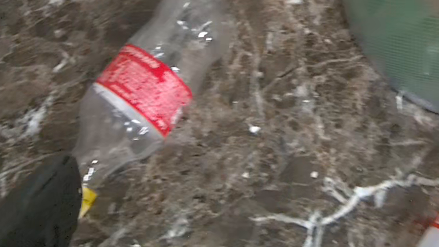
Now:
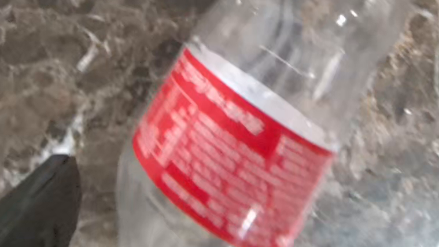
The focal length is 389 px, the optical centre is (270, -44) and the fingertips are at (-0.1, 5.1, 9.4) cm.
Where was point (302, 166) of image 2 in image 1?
[173, 86]
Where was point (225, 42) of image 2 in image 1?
[142, 41]
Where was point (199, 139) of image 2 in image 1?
[130, 70]
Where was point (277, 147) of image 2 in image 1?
[163, 75]
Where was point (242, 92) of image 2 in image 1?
[151, 53]
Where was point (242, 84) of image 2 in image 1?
[151, 52]
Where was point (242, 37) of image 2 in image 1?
[153, 39]
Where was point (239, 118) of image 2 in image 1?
[149, 62]
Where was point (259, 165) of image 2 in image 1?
[155, 81]
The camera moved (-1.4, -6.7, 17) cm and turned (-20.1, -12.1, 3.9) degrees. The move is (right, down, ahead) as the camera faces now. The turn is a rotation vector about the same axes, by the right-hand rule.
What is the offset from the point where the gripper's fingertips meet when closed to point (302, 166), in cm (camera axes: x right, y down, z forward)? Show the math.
Match in image 1: (173, 86)
Lens distortion: small
Without the rotation = (173, 86) rotated by (20.1, 12.1, -3.9) degrees = (264, -54)
Shift in y = -54 - 166 = -220 px
Pixels from centre = -54 - (-44) = -10 px
Depth = (focal length × move down - pixels from centre × move ahead) / shift = (389 × (-6.7) - (-10) × 17) / (-220) = (-2606.3 - (-170)) / (-220) = -2436.3 / (-220) = 11.1 cm
Right of the camera ≈ 0.9 cm
Down from the camera ≈ 5.6 cm
Offset = (right, down, depth) - fingertips = (0.9, 5.6, 11.1) - (-0.1, 5.1, 9.4) = (1.0, 0.5, 1.7) cm
Is that point where the fingertips would close? maybe
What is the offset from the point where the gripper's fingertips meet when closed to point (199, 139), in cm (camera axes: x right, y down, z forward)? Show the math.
Match in image 1: (130, 70)
Lens distortion: small
Without the rotation = (130, 70) rotated by (20.1, 12.1, -3.9) degrees = (225, -66)
Shift in y = -66 - 139 = -205 px
Pixels from centre = -66 - (-44) = -22 px
Depth = (focal length × move down - pixels from centre × move ahead) / shift = (389 × (-6.7) - (-22) × 17) / (-205) = (-2606.3 - (-374)) / (-205) = -2232.3 / (-205) = 10.9 cm
Right of the camera ≈ -2.0 cm
Down from the camera ≈ 4.8 cm
Offset = (right, down, depth) - fingertips = (-2.0, 4.8, 10.9) - (-0.1, 5.1, 9.4) = (-1.9, -0.3, 1.5) cm
Is that point where the fingertips would close? maybe
